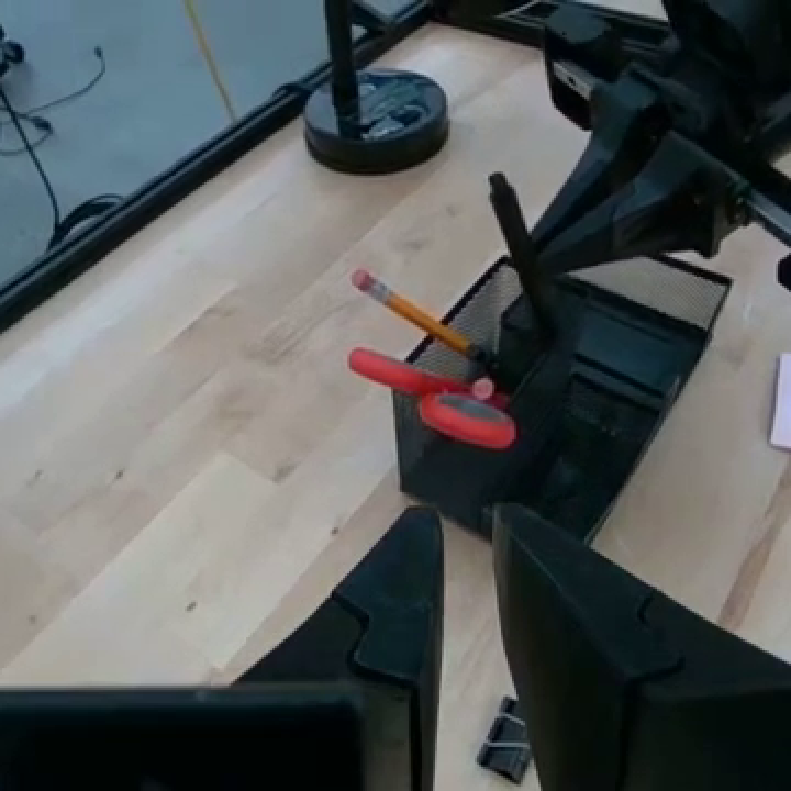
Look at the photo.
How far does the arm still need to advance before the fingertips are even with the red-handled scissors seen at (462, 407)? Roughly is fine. 15 cm.
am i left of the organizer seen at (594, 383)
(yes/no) Yes.
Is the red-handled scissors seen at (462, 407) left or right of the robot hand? Right.
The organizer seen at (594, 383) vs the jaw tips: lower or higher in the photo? Higher.
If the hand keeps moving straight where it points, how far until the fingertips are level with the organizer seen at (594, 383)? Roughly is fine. 29 cm.
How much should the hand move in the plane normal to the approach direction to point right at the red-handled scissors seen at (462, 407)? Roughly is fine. 2 cm to the right and 4 cm down.
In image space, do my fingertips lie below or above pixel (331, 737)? Above.
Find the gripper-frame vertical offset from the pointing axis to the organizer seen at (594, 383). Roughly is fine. 7 cm down.
